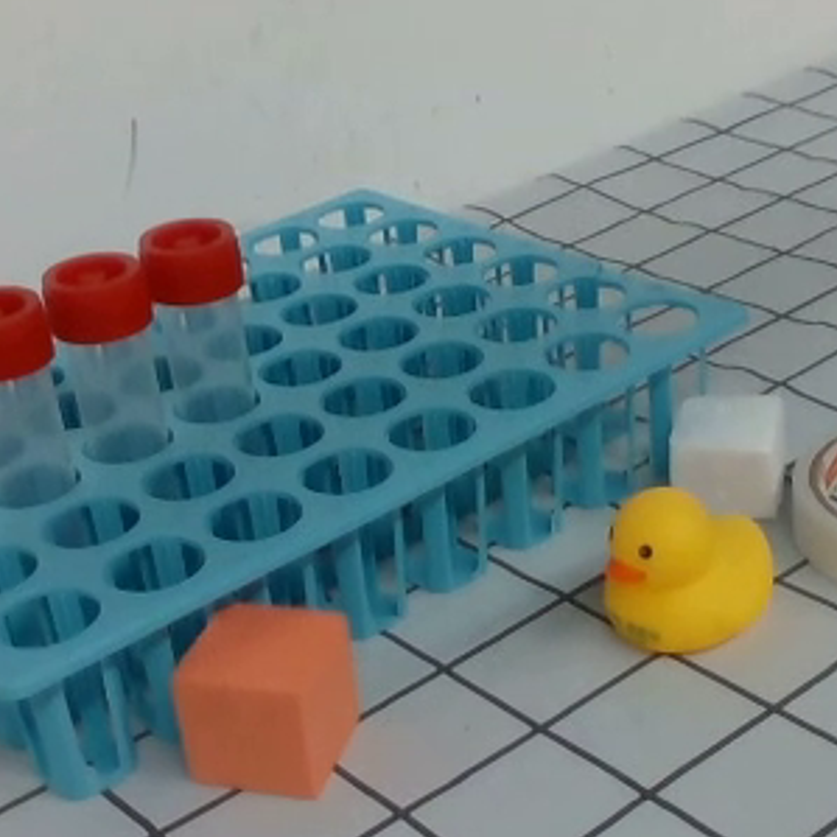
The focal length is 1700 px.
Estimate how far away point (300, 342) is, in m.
0.54
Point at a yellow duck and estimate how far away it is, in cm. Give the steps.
Location: (692, 575)
Opposite edges: (608, 564), (770, 580)
Size in pixels = √((770 − 608)² + (580 − 564)²) = 163 px
Real size ≈ 4.8 cm
Distance from the camera = focal length × real size / size in pixels = 1700 × 4.8 / 163 = 50.1 cm
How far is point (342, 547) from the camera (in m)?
0.48
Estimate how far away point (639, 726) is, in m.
0.45
